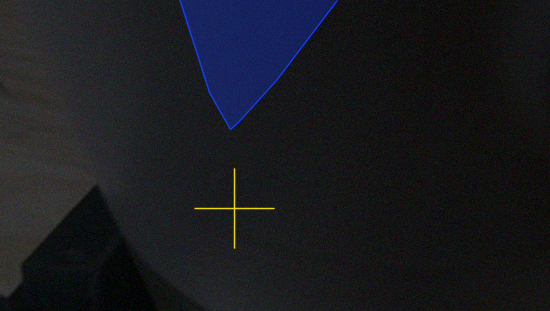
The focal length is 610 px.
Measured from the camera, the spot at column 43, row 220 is 16.1 centimeters away.
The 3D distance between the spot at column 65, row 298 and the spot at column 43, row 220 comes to 9.6 centimeters.
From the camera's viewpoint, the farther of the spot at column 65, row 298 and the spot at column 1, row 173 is the spot at column 1, row 173.
